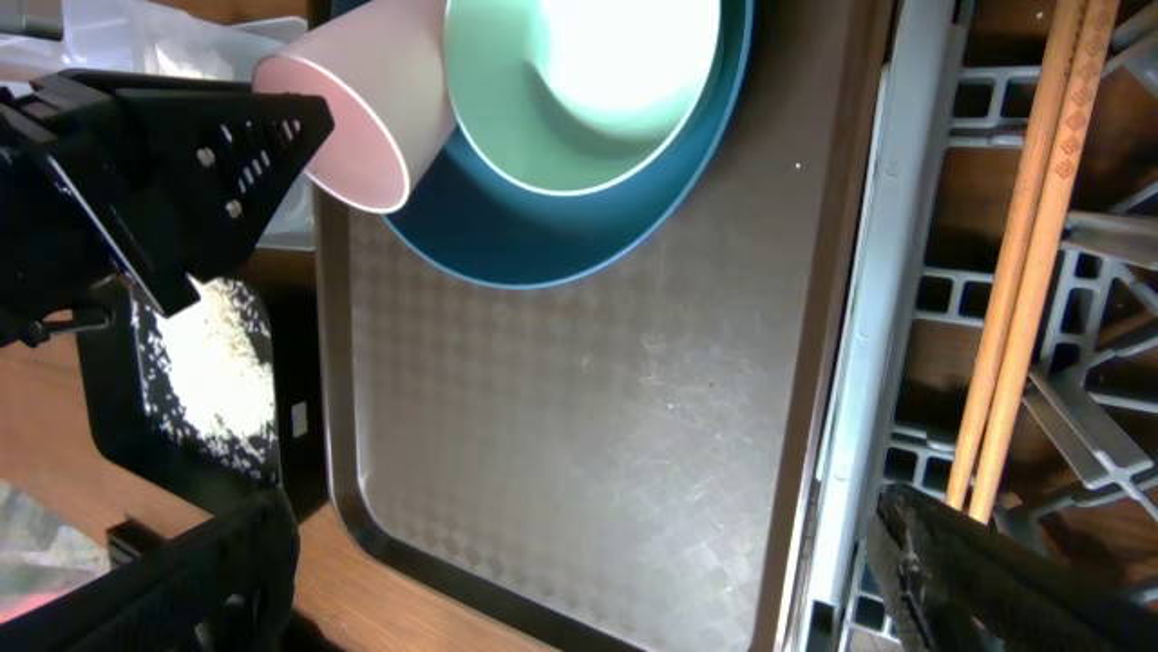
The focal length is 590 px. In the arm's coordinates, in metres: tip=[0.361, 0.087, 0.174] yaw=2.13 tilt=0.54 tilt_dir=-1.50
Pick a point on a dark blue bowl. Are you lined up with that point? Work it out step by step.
Dark blue bowl: pixel (509, 236)
Spot straight below the gripper: (775, 336)
Error right in the picture ≈ -0.125 m
Error up in the picture ≈ 0.041 m
Picture right, in the arm's axes = (cos(yaw), sin(yaw)) = (cos(2.13), sin(2.13)) = (-0.531, 0.848)
Picture up, in the arm's axes = (-sin(yaw), cos(yaw)) = (-0.848, -0.531)
Move = error right · picture right + error up · picture up = -0.125 · (-0.531, 0.848) + 0.041 · (-0.848, -0.531) = (0.032, -0.128) m
Goal = tip + move = (0.361, 0.087) + (0.032, -0.128) = (0.393, -0.041) m
Distance to move = √(0.032² + (-0.128)²) = 0.132 m
Lined up (within 0.02 m)? 0.132 ≥ 0.02, so no
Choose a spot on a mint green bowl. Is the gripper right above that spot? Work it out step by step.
Mint green bowl: pixel (576, 75)
Spot straight below the gripper: (775, 336)
Error right in the picture ≈ -0.095 m
Error up in the picture ≈ 0.115 m
Picture right, in the arm's axes = (cos(yaw), sin(yaw)) = (cos(2.13), sin(2.13)) = (-0.531, 0.848)
Picture up, in the arm's axes = (-sin(yaw), cos(yaw)) = (-0.848, -0.531)
Move = error right · picture right + error up · picture up = -0.095 · (-0.531, 0.848) + 0.115 · (-0.848, -0.531) = (-0.047, -0.142) m
Goal = tip + move = (0.361, 0.087) + (-0.047, -0.142) = (0.314, -0.055) m
Distance to move = √((-0.047)² + (-0.142)²) = 0.150 m
Lined up (within 0.02 m)? 0.150 ≥ 0.02, so no
